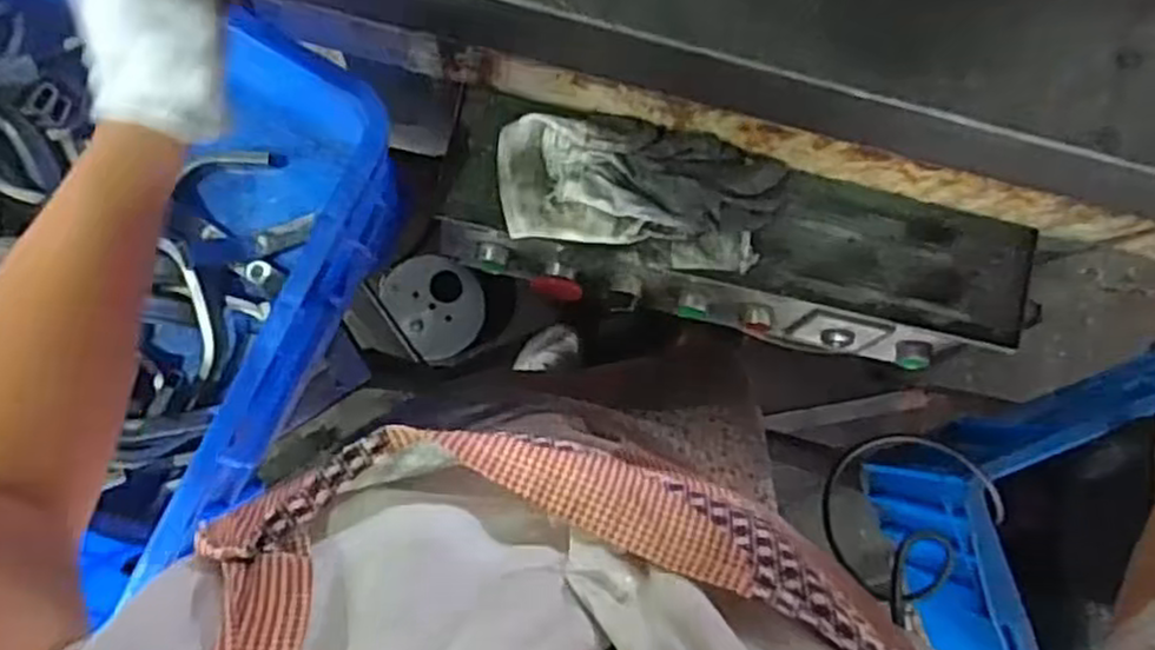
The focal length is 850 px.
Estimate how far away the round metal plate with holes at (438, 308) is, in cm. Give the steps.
Edges: (406, 259), (469, 346)
Physical size ≈ 15.9 cm
Size in pixels = sqrt((469 - 406)^2 + (346 - 259)^2) = 107 px
Depth = focal length * physical size / size in pixels = 850 * 15.9 / 107 = 126.3 cm
